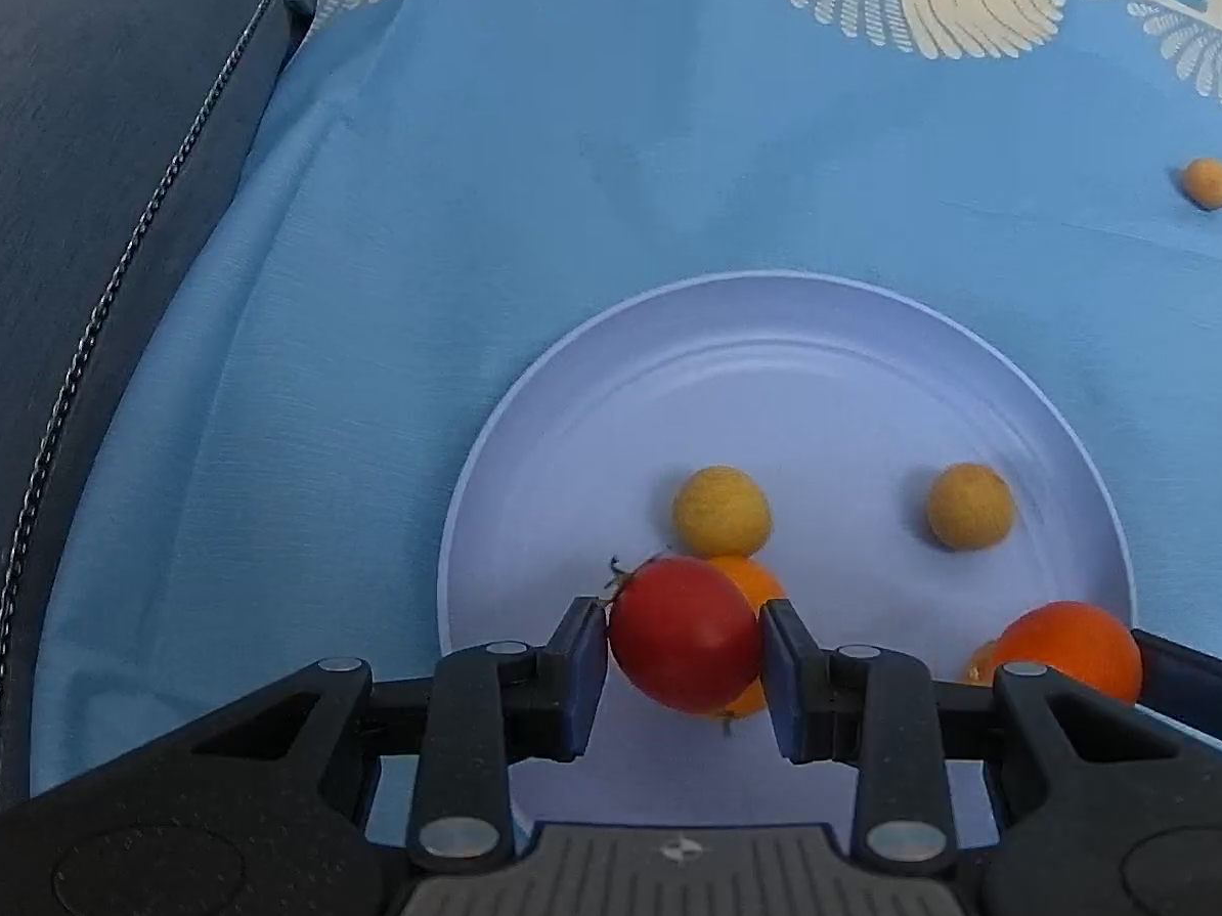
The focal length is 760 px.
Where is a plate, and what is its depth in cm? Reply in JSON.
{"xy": [837, 392], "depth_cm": 23.3}
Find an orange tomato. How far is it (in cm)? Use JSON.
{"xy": [1081, 642], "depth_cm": 15.1}
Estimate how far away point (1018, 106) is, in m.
0.328
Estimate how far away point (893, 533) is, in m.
0.216
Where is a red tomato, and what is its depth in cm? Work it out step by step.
Position in the image: (684, 633)
Edge pixels: (637, 570), (732, 700)
Span in the image = √((732 - 637)² + (700 - 570)²) = 161 px
Actual span ≈ 3.1 cm
Distance from the camera = focal length · actual span / span in the image = 760 · 3.1 / 161 = 14.6 cm
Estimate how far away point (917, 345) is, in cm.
23.4
